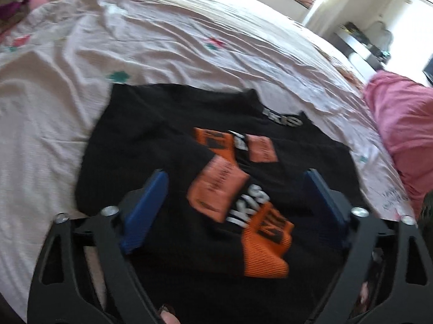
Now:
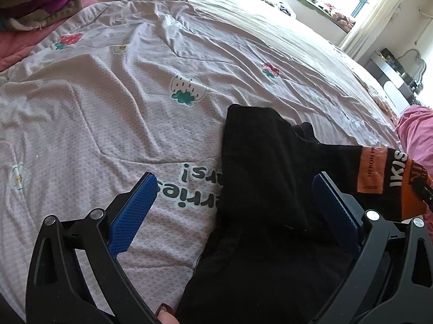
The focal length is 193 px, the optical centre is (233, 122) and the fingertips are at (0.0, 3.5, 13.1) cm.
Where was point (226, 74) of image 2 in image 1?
[164, 51]
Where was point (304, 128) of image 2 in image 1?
[247, 94]
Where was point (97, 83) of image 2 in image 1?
[40, 75]
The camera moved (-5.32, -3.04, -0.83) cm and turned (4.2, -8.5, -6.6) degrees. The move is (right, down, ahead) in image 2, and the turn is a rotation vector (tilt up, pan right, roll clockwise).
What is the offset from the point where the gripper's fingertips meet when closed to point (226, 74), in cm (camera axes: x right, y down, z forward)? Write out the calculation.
Same point in image 1: (164, 51)
Lens distortion: too large to triangulate
Estimated depth ≈ 36.0 cm
Right of the camera ≈ -1.4 cm
Down from the camera ≈ -9.2 cm
Offset = (right, down, depth) − fingertips = (-1.4, -9.2, 36.0) − (0.0, 3.5, 13.1) = (-1.4, -12.7, 22.9) cm
Between the fingers? no
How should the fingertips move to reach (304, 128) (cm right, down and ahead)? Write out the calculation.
Same point in image 1: (247, 94)
Lens distortion: too large to triangulate
Estimated depth ≈ 34.0 cm
Right of the camera ≈ 13.0 cm
Down from the camera ≈ 1.1 cm
Offset = (right, down, depth) − fingertips = (13.0, 1.1, 34.0) − (0.0, 3.5, 13.1) = (13.0, -2.4, 20.9) cm
Between the fingers? no
